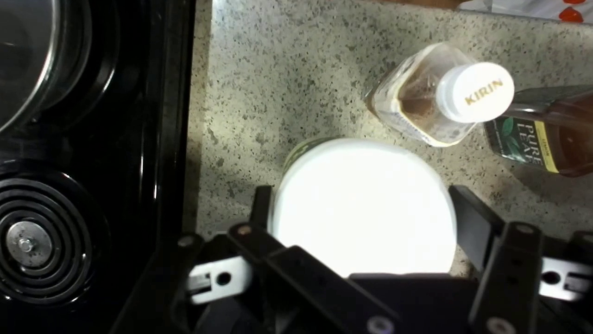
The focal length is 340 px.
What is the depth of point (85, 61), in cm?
33.3
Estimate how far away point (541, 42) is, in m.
0.359
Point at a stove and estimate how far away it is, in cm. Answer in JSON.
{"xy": [95, 54], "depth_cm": 33.8}
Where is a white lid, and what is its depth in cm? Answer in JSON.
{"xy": [476, 85], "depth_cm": 16.8}
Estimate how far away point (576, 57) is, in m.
0.359
